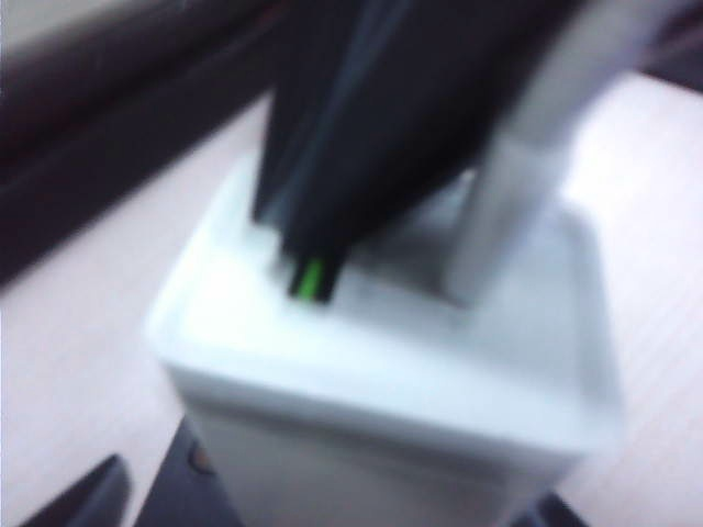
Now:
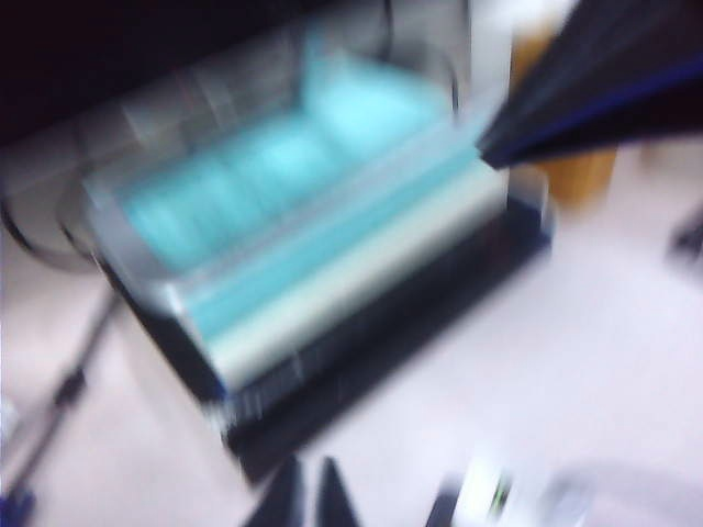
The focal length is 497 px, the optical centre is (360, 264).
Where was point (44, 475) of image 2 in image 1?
out of view
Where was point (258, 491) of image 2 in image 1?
out of view
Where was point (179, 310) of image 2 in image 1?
out of view
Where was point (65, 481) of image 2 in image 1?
out of view
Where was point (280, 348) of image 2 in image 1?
out of view
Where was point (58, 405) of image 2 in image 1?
out of view
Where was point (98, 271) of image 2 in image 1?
out of view
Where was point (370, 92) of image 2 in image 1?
out of view
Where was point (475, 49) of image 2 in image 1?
out of view
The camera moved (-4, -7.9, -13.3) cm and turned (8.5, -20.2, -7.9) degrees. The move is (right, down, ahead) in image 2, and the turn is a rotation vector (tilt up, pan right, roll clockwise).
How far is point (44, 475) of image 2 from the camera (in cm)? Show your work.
Same point in image 1: out of view, so can't triangulate
Estimated depth ≈ 32.4 cm
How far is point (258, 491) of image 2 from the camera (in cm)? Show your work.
Same point in image 1: out of view, so can't triangulate
Estimated depth ≈ 30.1 cm
